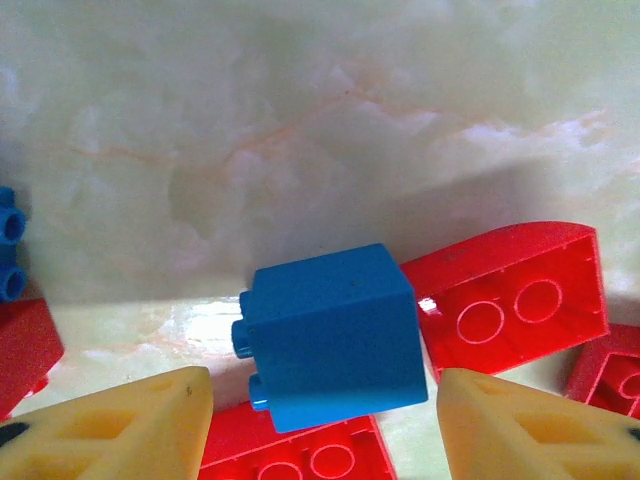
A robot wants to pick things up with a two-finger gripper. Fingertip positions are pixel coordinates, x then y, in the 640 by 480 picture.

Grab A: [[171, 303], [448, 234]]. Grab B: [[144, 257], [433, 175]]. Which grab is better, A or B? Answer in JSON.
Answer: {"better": "A", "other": "slips"}

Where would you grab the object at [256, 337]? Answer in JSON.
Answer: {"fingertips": [[199, 371], [457, 292]]}

